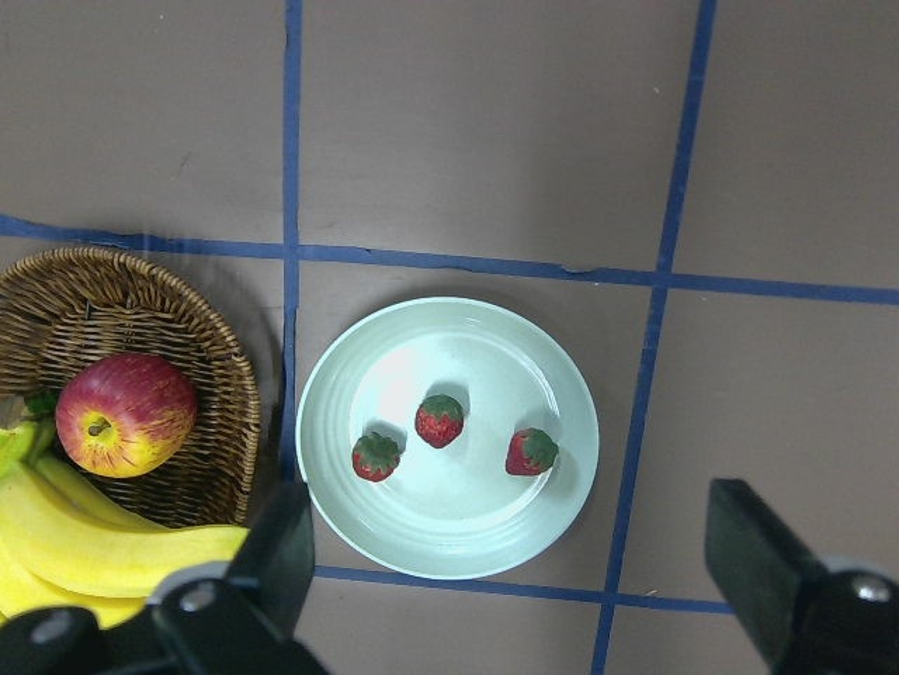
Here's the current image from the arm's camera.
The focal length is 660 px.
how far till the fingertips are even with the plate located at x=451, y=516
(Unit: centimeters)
27.5 centimeters ahead.
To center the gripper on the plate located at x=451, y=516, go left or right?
Left!
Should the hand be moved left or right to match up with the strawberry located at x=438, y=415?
Left, that's it.
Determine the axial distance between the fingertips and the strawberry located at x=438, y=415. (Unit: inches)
Around 9.7 inches forward.
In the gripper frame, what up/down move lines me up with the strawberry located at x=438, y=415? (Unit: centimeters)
It's 6.3 centimeters down.
